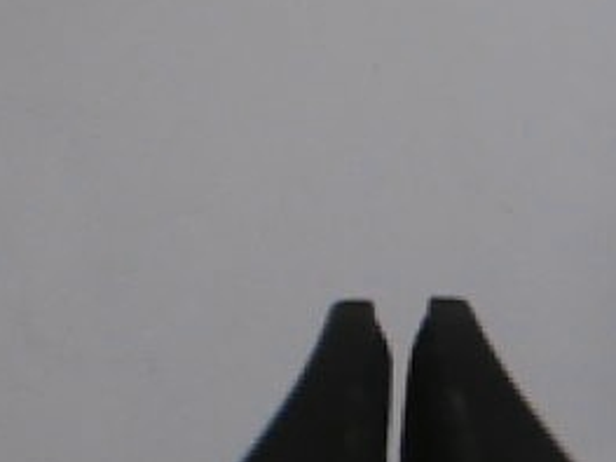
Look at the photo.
The range from the camera to the spot at x=457, y=205 is 35.4 centimeters.
From the viewpoint of this photo, the spot at x=188, y=249 is 35.6 centimeters away.
Measured in 3D, the distance from the spot at x=188, y=249 to the spot at x=158, y=153 is 3.2 centimeters.
A string stretched from the spot at x=15, y=184 to the spot at x=502, y=226 would measure 14.9 centimeters.
Going straight from the spot at x=476, y=207 to the spot at x=457, y=205 covers 0.6 centimeters.
